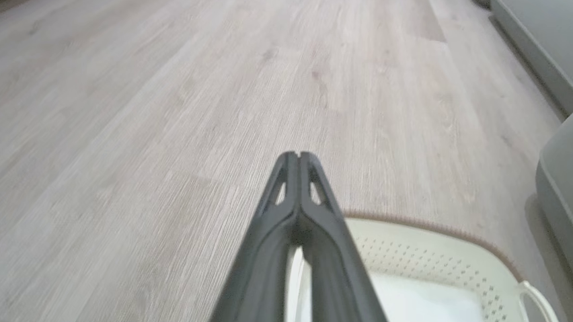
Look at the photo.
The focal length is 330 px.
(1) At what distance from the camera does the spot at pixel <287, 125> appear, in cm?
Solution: roughly 80.8 cm
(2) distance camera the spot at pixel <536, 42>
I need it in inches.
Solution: roughly 42.9 in
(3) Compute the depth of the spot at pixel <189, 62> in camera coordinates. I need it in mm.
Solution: roughly 956 mm
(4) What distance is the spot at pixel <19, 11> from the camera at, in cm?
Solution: roughly 107.8 cm
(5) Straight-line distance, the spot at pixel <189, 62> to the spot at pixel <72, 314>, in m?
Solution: roughly 0.686 m
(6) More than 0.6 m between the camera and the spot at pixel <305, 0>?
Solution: yes
